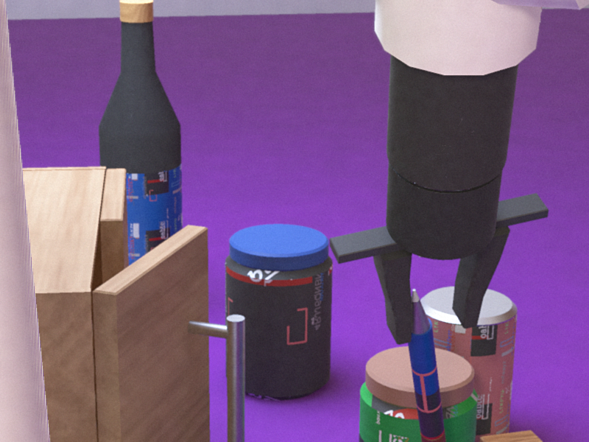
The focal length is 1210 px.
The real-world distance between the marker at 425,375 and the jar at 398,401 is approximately 0.108 m.
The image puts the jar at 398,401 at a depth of 0.789 m.
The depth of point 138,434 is 0.689 m.
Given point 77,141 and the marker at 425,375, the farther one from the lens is point 77,141.
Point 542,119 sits 2.025 m from the camera.
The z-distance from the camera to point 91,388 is 0.660 m.
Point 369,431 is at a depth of 0.808 m.
